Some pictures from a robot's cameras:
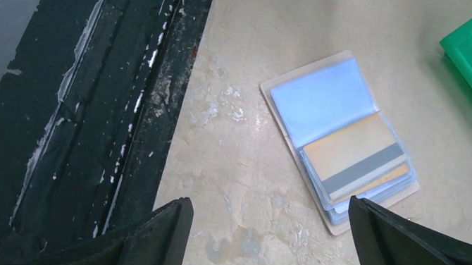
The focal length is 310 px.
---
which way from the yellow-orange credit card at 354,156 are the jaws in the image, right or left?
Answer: left
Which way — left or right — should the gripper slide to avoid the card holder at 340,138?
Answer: left
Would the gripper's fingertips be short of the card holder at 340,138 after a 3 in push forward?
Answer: yes
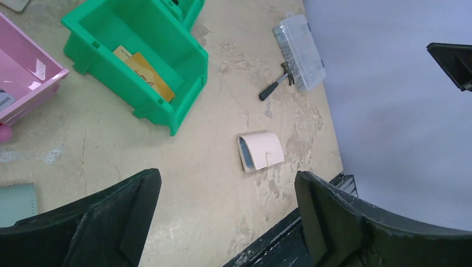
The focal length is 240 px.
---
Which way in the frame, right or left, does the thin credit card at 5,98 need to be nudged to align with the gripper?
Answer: right
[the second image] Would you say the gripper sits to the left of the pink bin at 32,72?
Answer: no
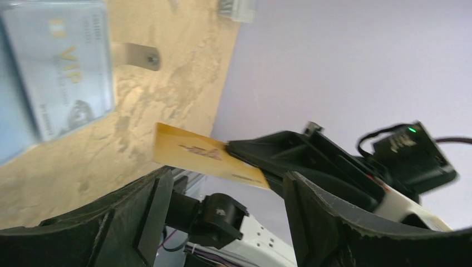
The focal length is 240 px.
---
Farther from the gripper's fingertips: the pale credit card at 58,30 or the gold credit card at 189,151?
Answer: the pale credit card
